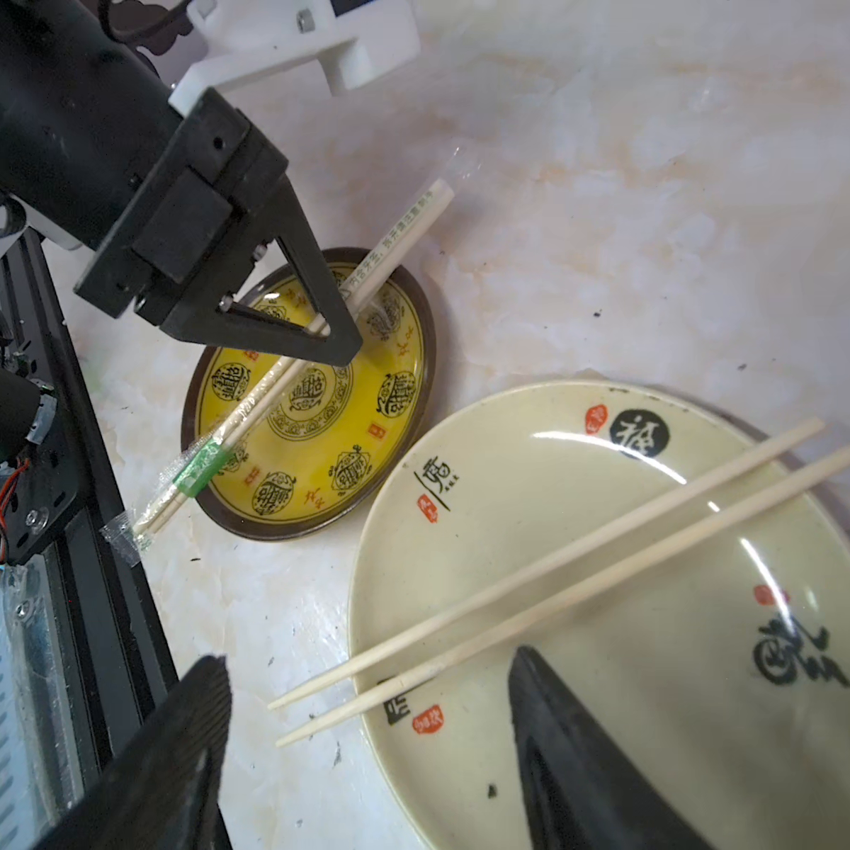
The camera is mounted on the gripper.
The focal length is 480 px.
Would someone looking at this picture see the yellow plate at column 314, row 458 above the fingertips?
Yes.

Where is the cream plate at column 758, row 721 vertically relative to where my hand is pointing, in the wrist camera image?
Nudge it 4.1 centimeters down.

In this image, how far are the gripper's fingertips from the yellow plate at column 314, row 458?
About 14.5 centimeters from the yellow plate at column 314, row 458.

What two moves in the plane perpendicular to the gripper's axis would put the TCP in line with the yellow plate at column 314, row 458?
It's 2.7 centimeters left and 3.7 centimeters down.

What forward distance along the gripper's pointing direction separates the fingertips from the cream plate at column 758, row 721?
1.9 centimeters in the pointing direction.

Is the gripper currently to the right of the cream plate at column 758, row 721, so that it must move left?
No.

